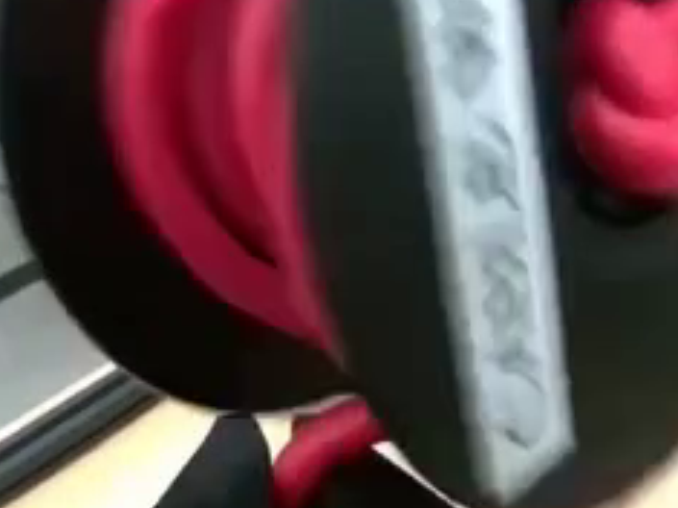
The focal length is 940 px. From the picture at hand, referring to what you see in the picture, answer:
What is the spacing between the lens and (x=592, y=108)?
0.068 metres

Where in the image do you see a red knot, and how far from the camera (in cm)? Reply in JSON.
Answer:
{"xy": [653, 99], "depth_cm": 7.1}

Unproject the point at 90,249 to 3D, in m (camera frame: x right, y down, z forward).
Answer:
(-0.019, 0.000, 0.071)

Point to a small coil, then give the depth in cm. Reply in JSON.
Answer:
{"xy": [203, 90], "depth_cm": 6.8}

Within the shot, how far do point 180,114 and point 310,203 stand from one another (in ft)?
0.060

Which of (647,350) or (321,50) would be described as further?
(647,350)

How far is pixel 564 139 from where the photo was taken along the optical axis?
65 millimetres

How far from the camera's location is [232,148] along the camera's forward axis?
0.068 metres

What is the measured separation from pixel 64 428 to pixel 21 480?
3.4cm

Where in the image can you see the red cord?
[310, 445]

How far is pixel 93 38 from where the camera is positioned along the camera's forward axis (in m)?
0.068

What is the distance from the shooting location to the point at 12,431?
1.468 feet

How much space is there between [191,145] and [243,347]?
2.2 cm

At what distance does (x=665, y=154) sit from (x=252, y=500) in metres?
0.042

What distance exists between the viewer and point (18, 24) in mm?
65

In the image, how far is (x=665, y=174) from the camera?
7.3 centimetres

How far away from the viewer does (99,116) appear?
0.227 feet

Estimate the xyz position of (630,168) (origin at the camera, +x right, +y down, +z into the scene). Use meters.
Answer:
(0.020, -0.006, 0.071)
